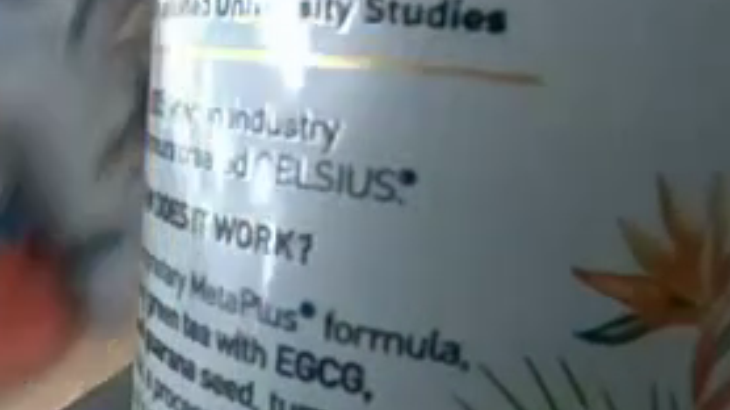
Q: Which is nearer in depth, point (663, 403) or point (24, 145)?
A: point (663, 403)
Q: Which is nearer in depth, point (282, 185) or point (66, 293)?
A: point (282, 185)
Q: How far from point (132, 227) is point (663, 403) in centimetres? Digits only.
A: 35.0
